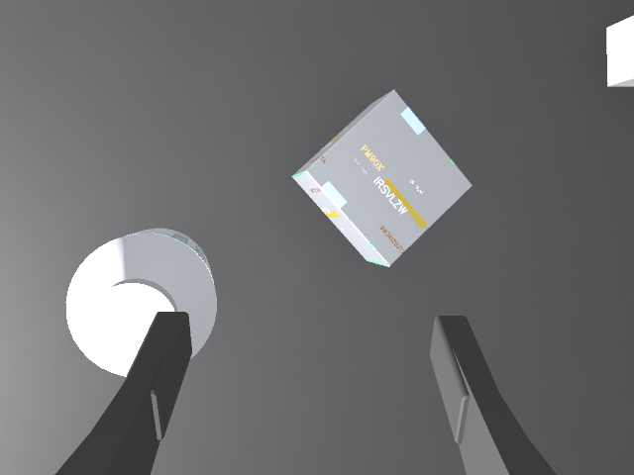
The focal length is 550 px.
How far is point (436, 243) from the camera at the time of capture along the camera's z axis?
361 millimetres

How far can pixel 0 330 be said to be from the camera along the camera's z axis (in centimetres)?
30.8

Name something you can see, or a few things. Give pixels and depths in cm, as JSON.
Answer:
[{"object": "bottle", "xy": [140, 298], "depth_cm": 18.5}, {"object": "box", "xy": [383, 180], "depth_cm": 30.6}]

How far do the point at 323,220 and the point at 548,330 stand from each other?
0.18 metres

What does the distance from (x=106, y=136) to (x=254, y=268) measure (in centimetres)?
11.4

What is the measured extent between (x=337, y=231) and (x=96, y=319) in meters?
0.19

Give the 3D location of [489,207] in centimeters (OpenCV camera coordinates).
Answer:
(11.5, -2.0, 36.8)

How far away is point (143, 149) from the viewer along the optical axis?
320 mm

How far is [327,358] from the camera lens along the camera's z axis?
0.35 meters

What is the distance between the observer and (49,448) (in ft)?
1.03

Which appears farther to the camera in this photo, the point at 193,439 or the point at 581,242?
the point at 581,242

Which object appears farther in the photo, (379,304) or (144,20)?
(379,304)

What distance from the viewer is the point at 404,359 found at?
360mm

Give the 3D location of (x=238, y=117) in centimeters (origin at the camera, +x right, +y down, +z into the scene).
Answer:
(-4.7, -7.2, 33.1)

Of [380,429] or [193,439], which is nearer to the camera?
[193,439]

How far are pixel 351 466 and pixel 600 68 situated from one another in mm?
318

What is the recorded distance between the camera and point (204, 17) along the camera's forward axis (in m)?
0.32

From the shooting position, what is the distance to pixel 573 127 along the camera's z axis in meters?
0.38
